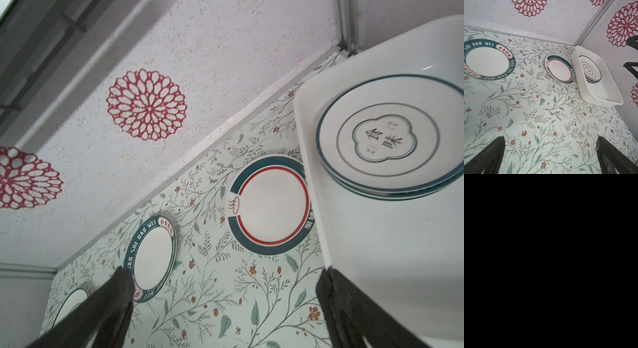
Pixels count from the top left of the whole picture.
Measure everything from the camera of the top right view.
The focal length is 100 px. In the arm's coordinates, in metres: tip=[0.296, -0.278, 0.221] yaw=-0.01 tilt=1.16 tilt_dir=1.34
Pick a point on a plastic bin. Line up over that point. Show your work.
Plastic bin: pixel (583, 84)
Going straight down, the gripper lands at: (514, 155)
Gap right in the picture ≈ 0.253 m
Gap up in the picture ≈ 0.269 m
Picture right, in the arm's axes = (cos(yaw), sin(yaw)) = (cos(-0.01), sin(-0.01)) = (1.000, -0.010)
Picture up, in the arm's axes = (-sin(yaw), cos(yaw)) = (0.010, 1.000)
Move = gap right × picture right + gap up × picture up = 0.253 × (1.000, -0.010) + 0.269 × (0.010, 1.000) = (0.256, 0.266) m
Goal = tip + move = (0.296, -0.278) + (0.256, 0.266) = (0.552, -0.012) m
Distance to move = √(0.256² + 0.266²) = 0.369 m
Lined up before the move (within 0.02 m)? 0.369 ≥ 0.02, so no
